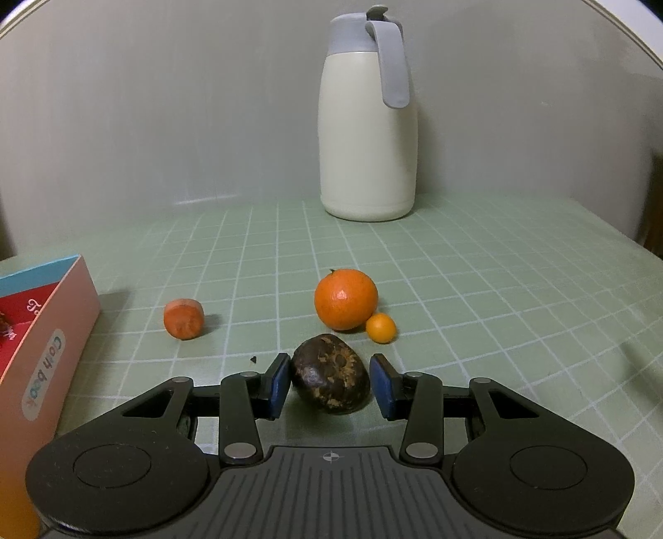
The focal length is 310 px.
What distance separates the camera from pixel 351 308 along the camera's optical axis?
19.3cm

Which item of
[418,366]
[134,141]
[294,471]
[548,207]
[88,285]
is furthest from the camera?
[548,207]

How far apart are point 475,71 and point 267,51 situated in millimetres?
343

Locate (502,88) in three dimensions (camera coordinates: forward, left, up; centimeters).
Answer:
(40.6, -30.6, 35.3)

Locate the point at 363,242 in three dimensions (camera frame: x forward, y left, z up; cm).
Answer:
(33.3, -3.5, 4.8)

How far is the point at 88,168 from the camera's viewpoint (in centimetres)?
39.3

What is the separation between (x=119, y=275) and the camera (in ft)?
0.97

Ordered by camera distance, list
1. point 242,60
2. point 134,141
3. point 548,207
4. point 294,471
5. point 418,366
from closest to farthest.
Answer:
point 294,471 → point 418,366 → point 242,60 → point 134,141 → point 548,207

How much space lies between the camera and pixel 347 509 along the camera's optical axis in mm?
44

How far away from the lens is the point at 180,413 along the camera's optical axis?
0.239ft

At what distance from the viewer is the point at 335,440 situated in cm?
14.2

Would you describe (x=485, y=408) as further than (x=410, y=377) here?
No

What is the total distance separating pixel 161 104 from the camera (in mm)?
370

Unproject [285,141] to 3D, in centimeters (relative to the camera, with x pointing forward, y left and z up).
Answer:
(43.5, 7.0, 22.2)

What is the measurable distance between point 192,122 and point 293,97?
0.527 ft

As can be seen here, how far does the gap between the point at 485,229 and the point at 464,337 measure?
221mm

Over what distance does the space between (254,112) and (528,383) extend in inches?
18.59

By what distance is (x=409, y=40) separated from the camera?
1.183 ft

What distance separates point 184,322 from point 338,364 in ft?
0.40

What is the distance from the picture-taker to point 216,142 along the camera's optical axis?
420 millimetres

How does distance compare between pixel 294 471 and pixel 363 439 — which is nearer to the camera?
pixel 294 471

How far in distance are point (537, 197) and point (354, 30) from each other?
0.47 m
